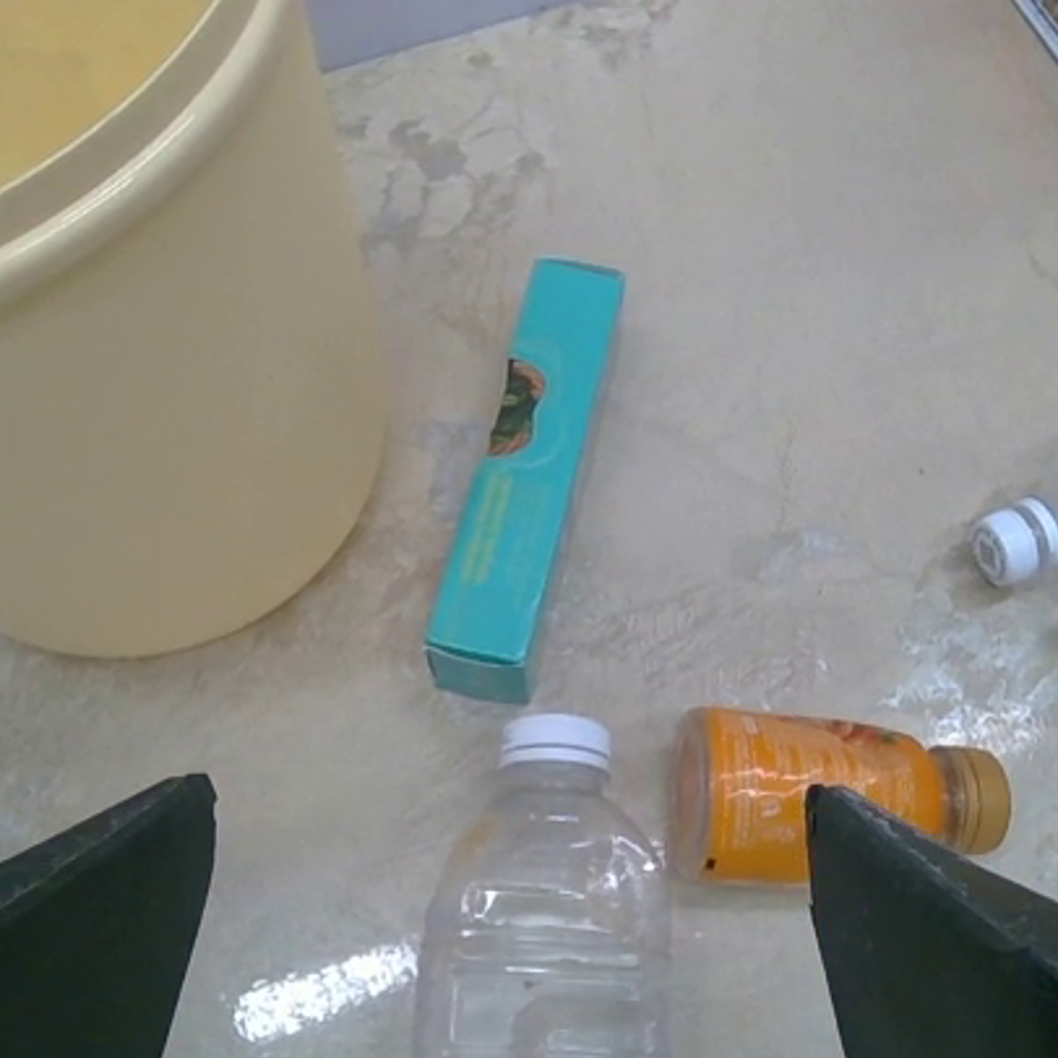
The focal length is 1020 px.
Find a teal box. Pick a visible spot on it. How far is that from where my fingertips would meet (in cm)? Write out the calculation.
Where the fingertips would meet: pixel (505, 801), depth ≈ 14.8 cm
Teal box: pixel (512, 532), depth ≈ 39.2 cm
Forward = object depth - fingertip depth = 39.2 - 14.8 = 24.4 cm
Right of the fingertips ≈ -1.1 cm
Down from the fingertips ≈ -6.3 cm
Distance = √(forward² + right² + down²) = √(24.4² + (-1.1)² + (-6.3)²) = 25.2 cm
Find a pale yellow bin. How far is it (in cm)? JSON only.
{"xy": [42, 319], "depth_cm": 22.6}
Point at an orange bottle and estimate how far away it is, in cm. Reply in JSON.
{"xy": [743, 775], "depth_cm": 34.2}
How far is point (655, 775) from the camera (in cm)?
40.7
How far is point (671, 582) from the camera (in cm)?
43.8
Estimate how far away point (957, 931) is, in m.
0.092
